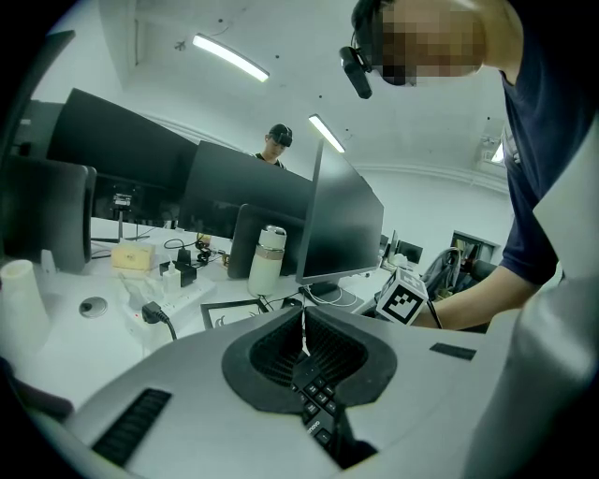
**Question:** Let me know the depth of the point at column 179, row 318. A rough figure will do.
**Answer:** around 19 centimetres

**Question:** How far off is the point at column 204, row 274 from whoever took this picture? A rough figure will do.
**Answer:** around 40 centimetres

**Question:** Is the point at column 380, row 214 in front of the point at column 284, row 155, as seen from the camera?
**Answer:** yes

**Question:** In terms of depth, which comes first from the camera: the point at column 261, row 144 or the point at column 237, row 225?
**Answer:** the point at column 237, row 225

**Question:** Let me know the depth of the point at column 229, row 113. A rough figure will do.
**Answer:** around 222 centimetres

